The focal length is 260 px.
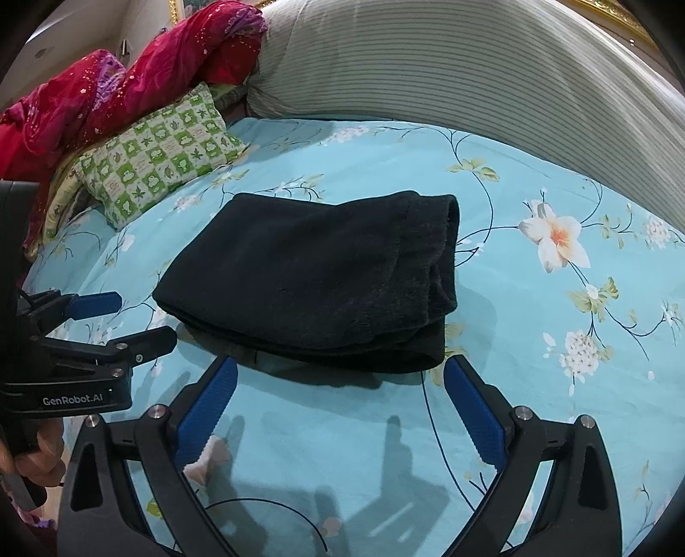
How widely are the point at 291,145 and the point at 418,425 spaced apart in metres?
0.469

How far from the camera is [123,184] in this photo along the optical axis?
1.102ft

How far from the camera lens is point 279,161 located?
1.336ft

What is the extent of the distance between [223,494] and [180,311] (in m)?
0.142

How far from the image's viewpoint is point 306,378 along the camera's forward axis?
0.181 meters

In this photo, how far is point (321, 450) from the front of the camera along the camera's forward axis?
0.147 m

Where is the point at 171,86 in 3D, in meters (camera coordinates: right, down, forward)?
(-0.352, -0.413, 0.351)

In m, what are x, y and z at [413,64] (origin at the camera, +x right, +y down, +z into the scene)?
(0.122, -0.361, 0.312)

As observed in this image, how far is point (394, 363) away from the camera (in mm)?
165

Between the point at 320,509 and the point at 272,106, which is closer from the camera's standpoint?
the point at 320,509

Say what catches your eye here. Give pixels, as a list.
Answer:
- red patterned blanket (107, 90)

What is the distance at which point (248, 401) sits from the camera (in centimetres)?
17.2

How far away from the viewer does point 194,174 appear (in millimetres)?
431

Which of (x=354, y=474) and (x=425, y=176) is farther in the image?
(x=425, y=176)

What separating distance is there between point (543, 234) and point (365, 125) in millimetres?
339

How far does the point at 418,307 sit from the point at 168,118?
58.0 cm

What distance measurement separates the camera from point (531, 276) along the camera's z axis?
21.4 cm
